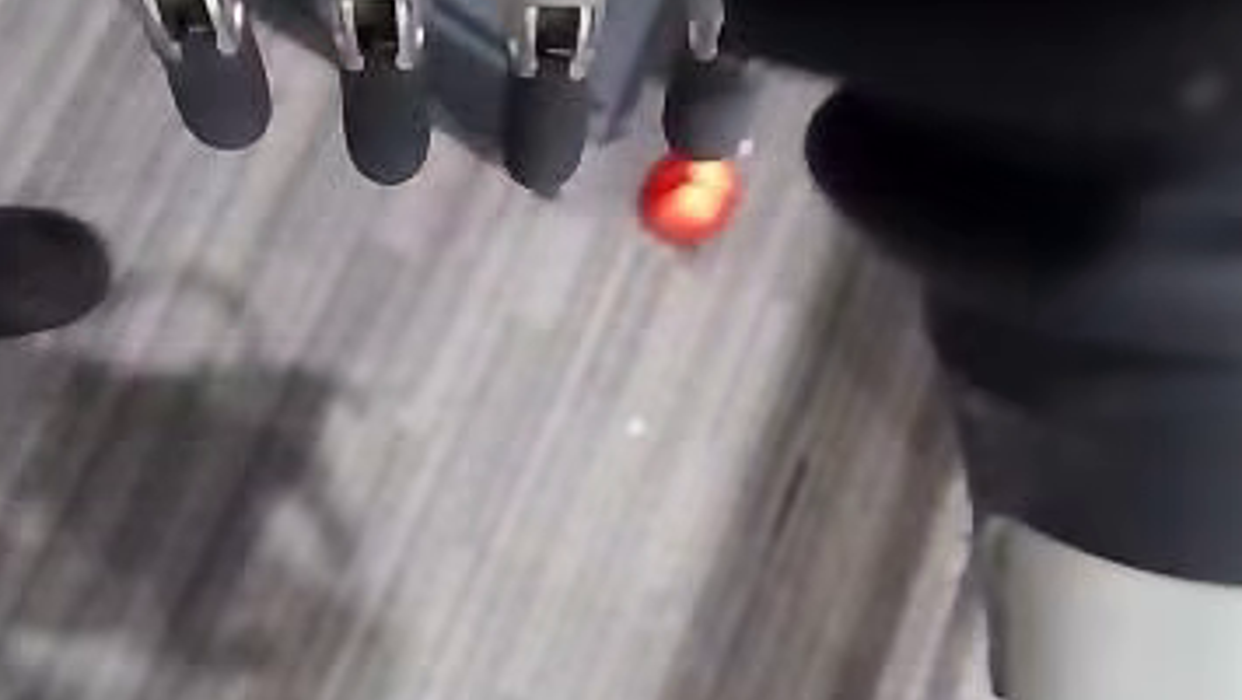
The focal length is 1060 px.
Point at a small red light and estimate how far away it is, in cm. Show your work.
Location: (690, 194)
Endpoints: (641, 201), (736, 201)
Apparent span = 736 − 641 = 95 px
Physical span ≈ 6.2 cm
Distance = focal length × physical span / apparent span = 1060 × 6.2 / 95 = 69.2 cm
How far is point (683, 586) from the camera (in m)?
0.744
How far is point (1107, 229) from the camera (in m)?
0.063
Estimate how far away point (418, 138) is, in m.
0.173
